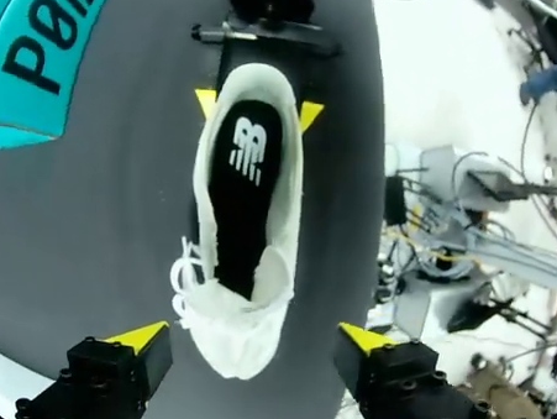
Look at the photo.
Which is the closer of the two, the spot at (220,148) or the spot at (276,89)?
spot at (276,89)
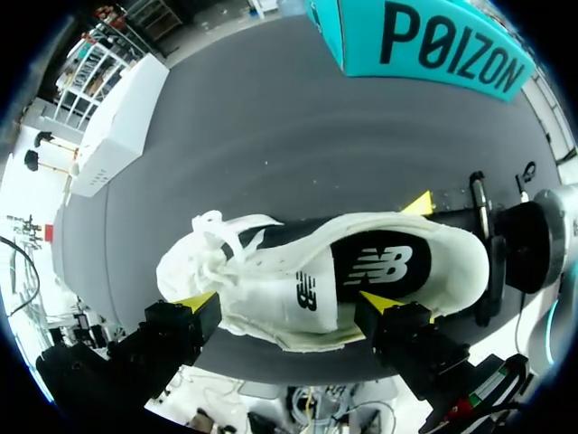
Which is the closer of the two, the spot at (158,183) or the spot at (383,210)?
spot at (383,210)
